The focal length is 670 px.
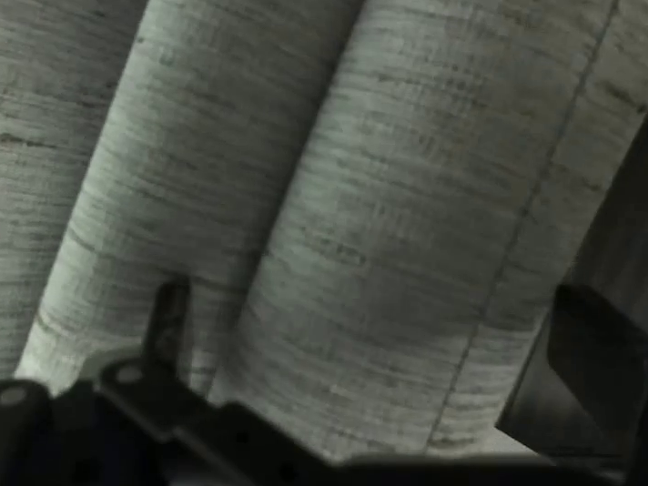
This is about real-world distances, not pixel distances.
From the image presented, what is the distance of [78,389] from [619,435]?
0.341ft

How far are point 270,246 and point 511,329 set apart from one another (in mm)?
58

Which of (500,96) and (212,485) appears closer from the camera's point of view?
(212,485)

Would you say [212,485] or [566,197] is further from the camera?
[566,197]

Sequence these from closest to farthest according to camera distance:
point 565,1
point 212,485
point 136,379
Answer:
point 212,485
point 136,379
point 565,1

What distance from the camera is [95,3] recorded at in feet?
0.59

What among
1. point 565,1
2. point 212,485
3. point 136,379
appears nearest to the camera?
point 212,485

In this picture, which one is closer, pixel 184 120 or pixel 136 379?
pixel 136 379

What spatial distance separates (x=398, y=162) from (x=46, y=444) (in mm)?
87

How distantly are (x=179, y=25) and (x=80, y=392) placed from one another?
8.2cm

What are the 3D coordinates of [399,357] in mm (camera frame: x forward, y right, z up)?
(150, 16, -25)

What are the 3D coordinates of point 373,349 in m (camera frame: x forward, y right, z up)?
(0.149, 0.010, -0.023)

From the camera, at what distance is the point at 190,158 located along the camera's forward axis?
0.15 m

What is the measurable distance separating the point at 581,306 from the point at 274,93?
8.2 centimetres

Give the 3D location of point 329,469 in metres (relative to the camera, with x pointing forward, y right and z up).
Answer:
(0.088, 0.000, -0.029)

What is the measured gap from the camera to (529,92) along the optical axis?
14.1cm

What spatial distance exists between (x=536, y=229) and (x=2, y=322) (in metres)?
0.14

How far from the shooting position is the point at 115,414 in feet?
0.35

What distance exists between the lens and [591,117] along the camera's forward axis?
147mm

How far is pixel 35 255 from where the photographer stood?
18.6 centimetres

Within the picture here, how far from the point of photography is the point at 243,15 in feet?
0.47

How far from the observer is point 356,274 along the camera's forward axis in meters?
0.15

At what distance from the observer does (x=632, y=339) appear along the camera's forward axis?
5.42 inches
